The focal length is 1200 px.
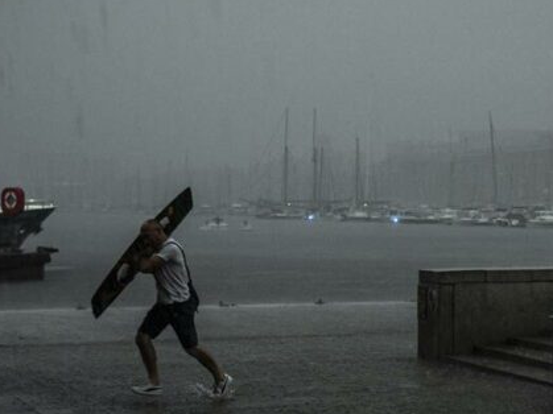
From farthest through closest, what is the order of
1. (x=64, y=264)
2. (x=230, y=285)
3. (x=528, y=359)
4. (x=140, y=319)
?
(x=64, y=264), (x=230, y=285), (x=140, y=319), (x=528, y=359)

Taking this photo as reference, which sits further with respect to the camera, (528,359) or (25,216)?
(25,216)

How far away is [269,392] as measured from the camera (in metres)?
12.4

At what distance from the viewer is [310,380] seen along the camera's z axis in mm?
13290

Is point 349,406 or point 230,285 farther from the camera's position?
point 230,285

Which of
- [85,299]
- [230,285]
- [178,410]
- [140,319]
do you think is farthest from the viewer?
[230,285]

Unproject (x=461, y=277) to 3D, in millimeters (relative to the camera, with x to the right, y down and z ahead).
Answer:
(2363, 904, 15254)

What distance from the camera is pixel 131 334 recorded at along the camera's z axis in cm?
1909

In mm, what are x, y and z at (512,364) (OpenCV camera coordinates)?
(2819, 1886, 14173)

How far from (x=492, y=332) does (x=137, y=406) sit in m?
5.60

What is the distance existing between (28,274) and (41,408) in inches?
1659

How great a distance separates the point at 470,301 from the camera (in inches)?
601

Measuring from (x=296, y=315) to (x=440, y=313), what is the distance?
23.1 ft

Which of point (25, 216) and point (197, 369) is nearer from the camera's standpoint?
point (197, 369)

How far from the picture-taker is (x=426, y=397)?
12.0 m

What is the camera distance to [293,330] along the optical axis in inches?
757

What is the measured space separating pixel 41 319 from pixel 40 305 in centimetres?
1801

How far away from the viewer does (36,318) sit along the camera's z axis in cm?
2158

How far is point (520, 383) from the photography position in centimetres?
1298

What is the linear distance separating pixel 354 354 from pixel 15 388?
4.85m

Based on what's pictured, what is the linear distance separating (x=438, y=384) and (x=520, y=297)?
117 inches

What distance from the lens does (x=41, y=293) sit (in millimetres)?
46030

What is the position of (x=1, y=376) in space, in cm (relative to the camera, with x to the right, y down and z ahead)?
(-309, 192, 1383)
